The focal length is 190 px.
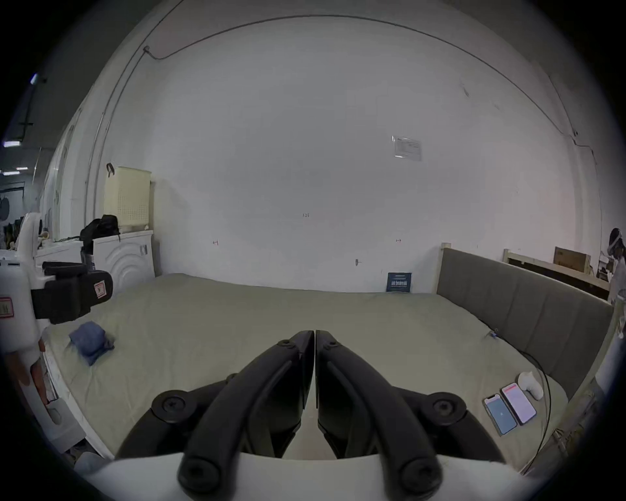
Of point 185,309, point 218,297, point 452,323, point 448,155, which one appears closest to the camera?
point 452,323

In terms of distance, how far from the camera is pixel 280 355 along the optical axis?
7.5 centimetres

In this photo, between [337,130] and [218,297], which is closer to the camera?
[218,297]

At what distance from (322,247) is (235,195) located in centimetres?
67.1

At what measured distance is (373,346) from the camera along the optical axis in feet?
1.865

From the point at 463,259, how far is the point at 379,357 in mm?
754

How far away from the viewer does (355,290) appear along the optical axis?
1.179 meters

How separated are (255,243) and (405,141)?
1228mm

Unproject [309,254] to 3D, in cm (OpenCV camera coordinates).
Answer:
(-2.4, 2.2, 116.3)

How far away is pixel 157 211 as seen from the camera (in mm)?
1183

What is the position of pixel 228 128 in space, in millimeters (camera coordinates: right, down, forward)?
(-614, -886, 1058)

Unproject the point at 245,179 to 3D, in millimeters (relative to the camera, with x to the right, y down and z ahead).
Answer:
(-442, -469, 1114)

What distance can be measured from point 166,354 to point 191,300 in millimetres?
448

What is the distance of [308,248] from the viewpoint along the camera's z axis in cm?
115.8

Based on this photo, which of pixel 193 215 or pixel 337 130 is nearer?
pixel 337 130

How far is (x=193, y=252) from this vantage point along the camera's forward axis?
1.210 metres

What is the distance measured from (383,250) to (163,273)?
1764 mm

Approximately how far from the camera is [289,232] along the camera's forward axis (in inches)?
45.29

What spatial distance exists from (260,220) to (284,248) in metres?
0.238

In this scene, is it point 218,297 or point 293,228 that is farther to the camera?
point 293,228

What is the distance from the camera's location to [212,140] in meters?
1.076

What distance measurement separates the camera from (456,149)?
3.220 ft

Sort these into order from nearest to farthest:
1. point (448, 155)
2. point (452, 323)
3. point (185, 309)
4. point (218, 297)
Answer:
point (452, 323)
point (185, 309)
point (218, 297)
point (448, 155)
